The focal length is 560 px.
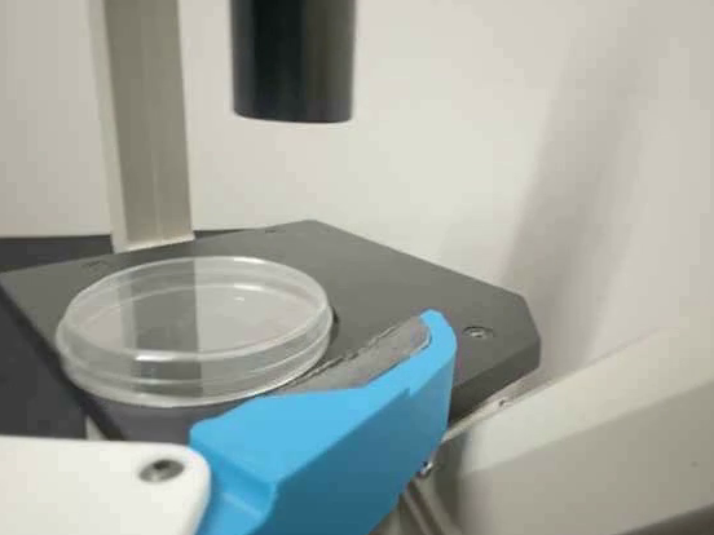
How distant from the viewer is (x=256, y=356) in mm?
164

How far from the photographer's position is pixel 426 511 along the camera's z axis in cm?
15.2

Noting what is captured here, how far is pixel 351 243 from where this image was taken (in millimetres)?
294

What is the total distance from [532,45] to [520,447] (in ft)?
1.298

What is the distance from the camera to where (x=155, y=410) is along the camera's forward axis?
159mm

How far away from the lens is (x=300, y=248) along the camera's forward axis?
0.924 ft

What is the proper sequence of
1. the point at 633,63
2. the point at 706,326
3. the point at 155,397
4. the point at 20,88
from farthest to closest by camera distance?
the point at 20,88
the point at 633,63
the point at 155,397
the point at 706,326

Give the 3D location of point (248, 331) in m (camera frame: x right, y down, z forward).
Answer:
(-0.034, 0.020, 0.177)

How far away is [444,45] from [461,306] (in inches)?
13.38

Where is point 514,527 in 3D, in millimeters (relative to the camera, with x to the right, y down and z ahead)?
(37, 61, 133)

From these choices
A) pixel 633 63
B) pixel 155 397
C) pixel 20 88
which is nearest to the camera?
pixel 155 397

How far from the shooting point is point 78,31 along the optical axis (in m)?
0.613

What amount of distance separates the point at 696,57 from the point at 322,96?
0.308 metres

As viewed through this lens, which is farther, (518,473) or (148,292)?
(148,292)

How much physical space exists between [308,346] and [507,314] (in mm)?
87

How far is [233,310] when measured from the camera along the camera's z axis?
190 mm

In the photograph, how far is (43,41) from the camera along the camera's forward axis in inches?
24.04

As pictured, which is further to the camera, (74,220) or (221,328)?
(74,220)

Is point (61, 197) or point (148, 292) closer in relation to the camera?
point (148, 292)

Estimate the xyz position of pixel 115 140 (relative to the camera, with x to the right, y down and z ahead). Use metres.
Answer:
(-0.121, -0.064, 0.285)

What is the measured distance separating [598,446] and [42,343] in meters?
0.176

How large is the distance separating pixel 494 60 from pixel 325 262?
29.5cm

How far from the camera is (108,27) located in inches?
10.66
